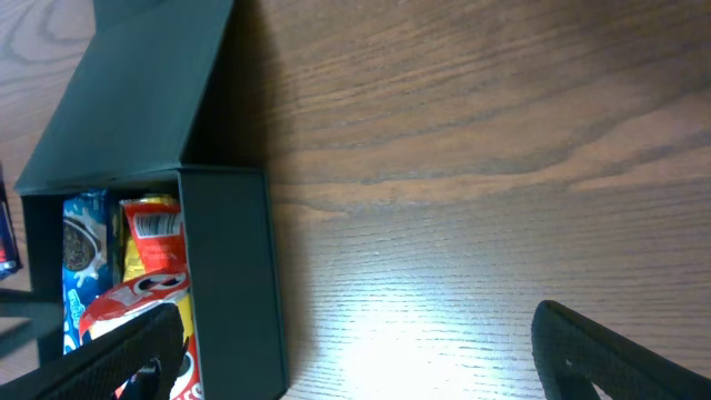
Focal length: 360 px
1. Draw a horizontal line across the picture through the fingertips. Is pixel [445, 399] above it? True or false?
False
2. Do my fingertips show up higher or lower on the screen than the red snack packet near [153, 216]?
Lower
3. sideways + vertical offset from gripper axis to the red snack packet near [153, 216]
15.4 cm to the left and 5.7 cm down
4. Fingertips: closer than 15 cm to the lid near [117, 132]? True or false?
False
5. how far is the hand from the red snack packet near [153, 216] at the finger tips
23.9 cm
